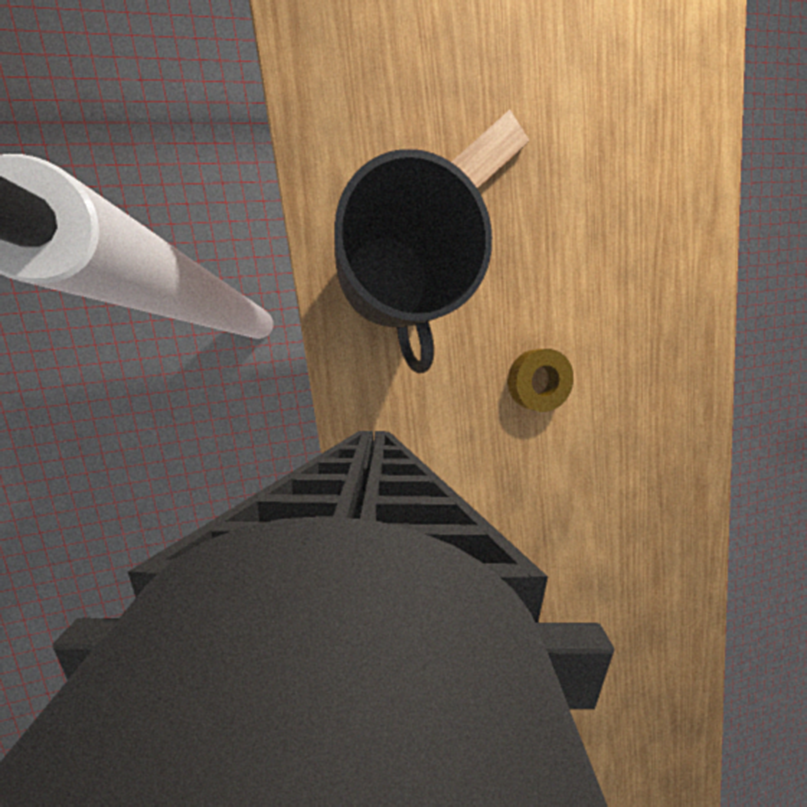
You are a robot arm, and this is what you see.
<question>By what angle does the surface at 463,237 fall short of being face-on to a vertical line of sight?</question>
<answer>89 deg</answer>
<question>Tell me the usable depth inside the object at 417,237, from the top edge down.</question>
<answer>118 millimetres</answer>
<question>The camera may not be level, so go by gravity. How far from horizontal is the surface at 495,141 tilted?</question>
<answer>0 deg</answer>
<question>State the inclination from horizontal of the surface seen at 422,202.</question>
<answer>88 deg</answer>
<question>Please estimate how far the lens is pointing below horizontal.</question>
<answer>76 deg</answer>
